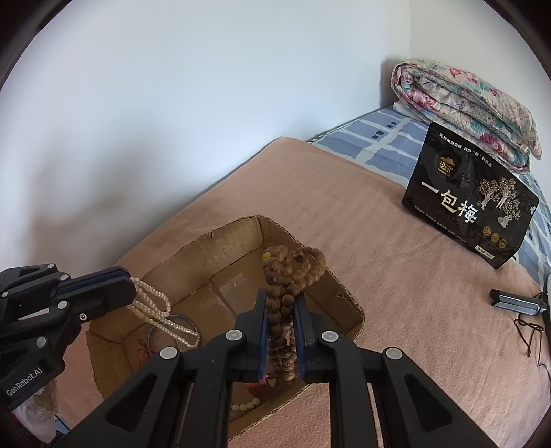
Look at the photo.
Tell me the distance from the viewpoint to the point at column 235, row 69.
27.5cm

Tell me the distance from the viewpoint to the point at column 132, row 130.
22.2cm

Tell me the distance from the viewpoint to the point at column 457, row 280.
22.1cm

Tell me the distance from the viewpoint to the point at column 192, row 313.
22.6cm

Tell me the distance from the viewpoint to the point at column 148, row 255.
28.7cm

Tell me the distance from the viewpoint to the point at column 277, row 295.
11.0cm

